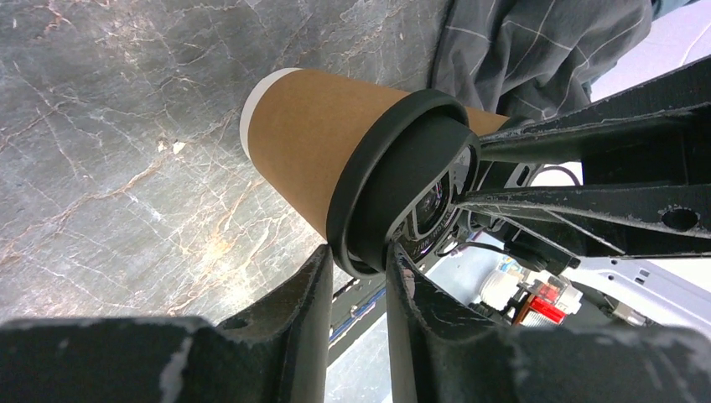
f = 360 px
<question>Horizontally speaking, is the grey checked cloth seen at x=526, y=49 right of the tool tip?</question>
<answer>yes</answer>
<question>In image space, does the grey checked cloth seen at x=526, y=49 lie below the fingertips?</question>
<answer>No.</answer>
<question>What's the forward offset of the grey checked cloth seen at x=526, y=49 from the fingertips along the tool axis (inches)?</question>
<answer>8.9 in more.</answer>
